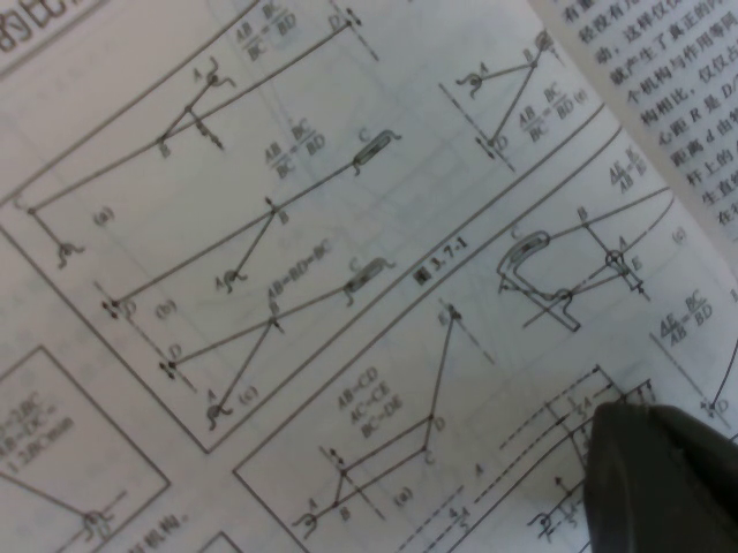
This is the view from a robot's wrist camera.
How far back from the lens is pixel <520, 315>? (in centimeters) 11.7 centimeters
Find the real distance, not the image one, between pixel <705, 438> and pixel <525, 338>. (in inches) 1.2 inches
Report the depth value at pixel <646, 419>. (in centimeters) 10.5 centimeters
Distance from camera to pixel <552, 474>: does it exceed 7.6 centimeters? yep
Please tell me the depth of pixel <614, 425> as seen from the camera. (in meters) 0.104 meters
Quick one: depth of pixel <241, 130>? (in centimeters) 10.8 centimeters
